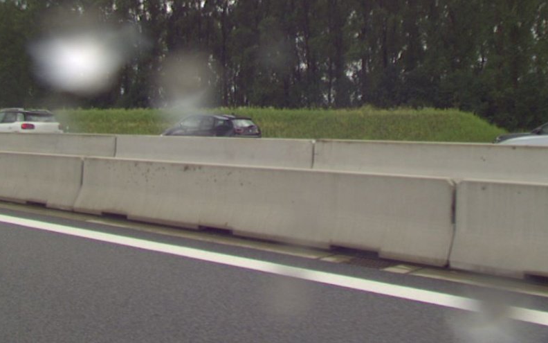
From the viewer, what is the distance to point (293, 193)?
7.88 meters

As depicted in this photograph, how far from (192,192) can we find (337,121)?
151 feet

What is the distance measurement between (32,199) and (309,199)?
18.0ft

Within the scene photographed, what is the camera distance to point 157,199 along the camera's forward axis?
9.32 metres

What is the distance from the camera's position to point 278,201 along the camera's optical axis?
8.06 meters

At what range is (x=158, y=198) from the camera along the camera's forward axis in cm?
939

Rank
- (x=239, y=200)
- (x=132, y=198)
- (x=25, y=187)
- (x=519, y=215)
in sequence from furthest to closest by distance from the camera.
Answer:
(x=25, y=187), (x=132, y=198), (x=239, y=200), (x=519, y=215)

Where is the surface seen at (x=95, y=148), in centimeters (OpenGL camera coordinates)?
(-458, 56, -1745)

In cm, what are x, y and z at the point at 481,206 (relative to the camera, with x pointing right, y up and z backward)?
(192, -30, -657)

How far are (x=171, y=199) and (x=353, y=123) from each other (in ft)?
146

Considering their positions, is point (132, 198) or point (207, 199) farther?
point (132, 198)

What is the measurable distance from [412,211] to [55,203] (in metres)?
6.06

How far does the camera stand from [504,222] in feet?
21.1

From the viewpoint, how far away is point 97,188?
10.2 metres

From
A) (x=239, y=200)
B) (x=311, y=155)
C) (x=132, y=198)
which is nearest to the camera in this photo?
(x=239, y=200)

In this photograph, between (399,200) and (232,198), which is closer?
(399,200)

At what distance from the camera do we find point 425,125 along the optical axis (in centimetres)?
4885

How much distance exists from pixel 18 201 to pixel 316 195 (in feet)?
19.7

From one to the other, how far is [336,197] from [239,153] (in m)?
6.98

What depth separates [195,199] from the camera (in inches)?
351

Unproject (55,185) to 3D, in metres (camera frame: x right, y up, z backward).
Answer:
(-3.50, -0.21, -10.94)

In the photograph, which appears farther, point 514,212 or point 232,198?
point 232,198

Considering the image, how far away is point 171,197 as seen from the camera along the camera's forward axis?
9174mm
